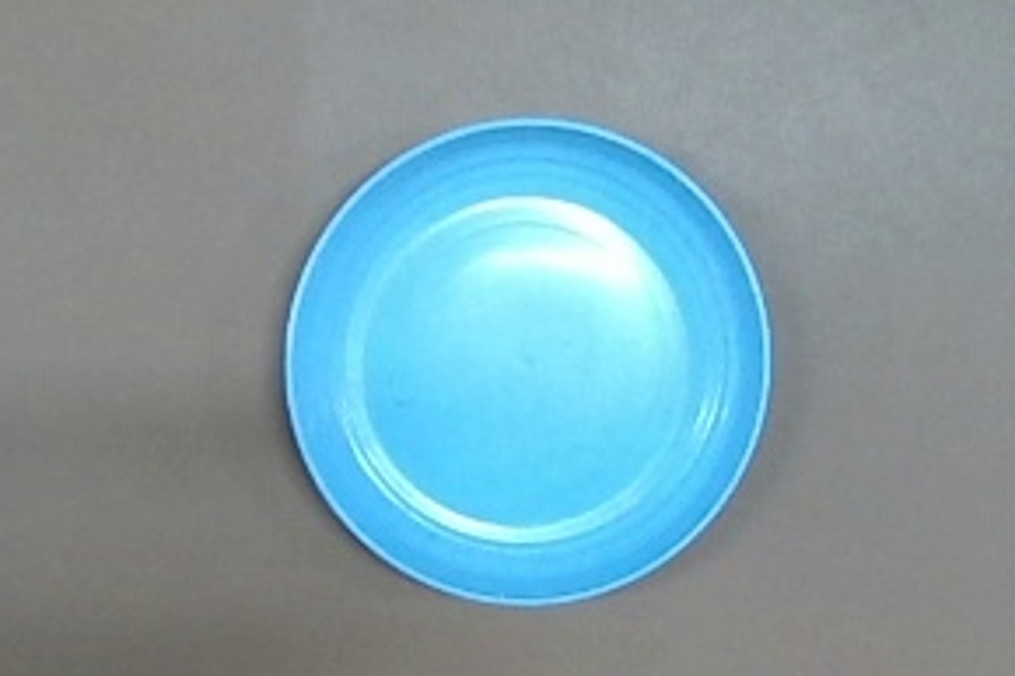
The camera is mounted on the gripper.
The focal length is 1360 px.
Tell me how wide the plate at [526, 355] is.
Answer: 19.7 cm.
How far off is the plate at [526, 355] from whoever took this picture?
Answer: 56.9 cm.
